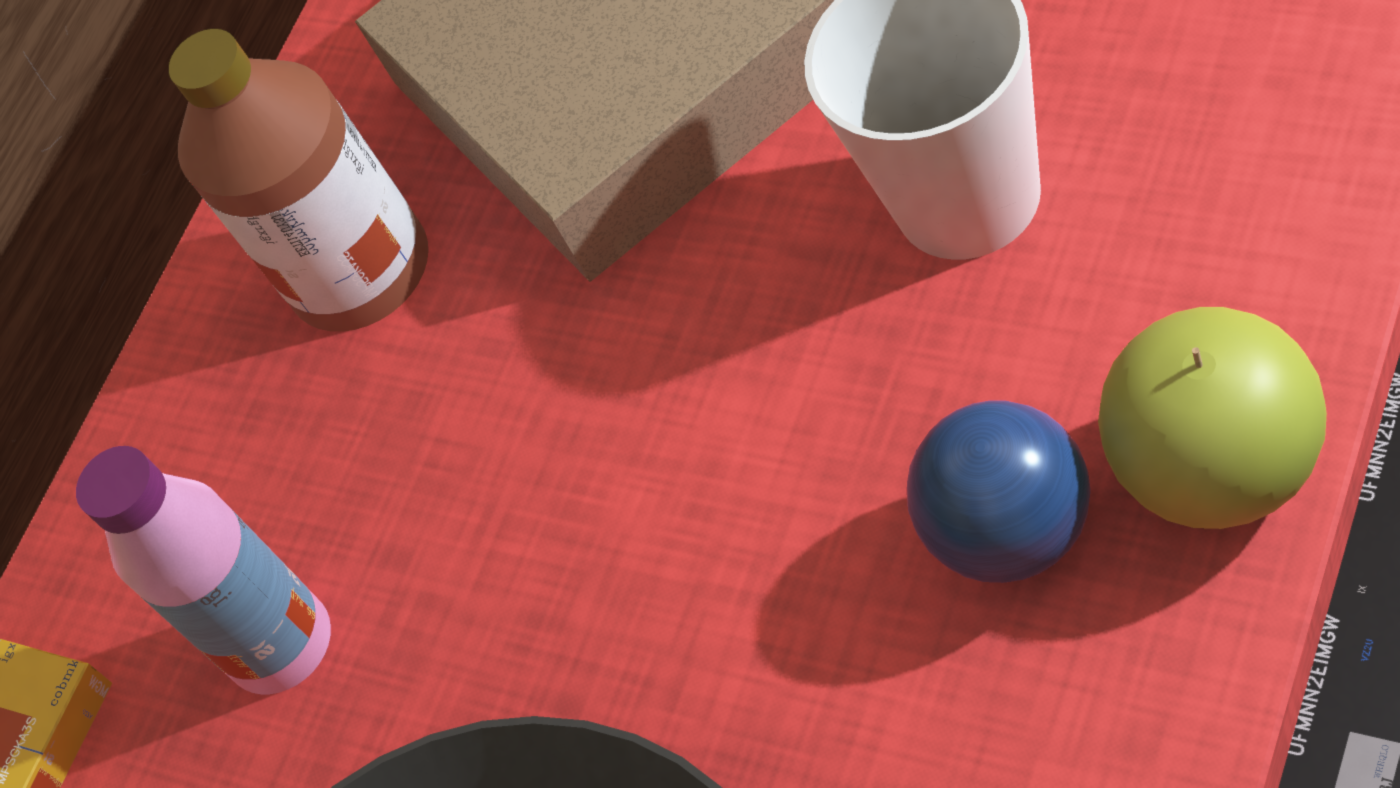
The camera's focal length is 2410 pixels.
Between pixel column 112, row 147 and the ball located at column 998, row 491, the one that comes first in depth is the ball located at column 998, row 491.
The estimated depth of the bottle located at column 205, row 571 from the camera is 90.9 cm.
Measured from the camera, the cup located at column 927, row 86 is 99.8 cm away.
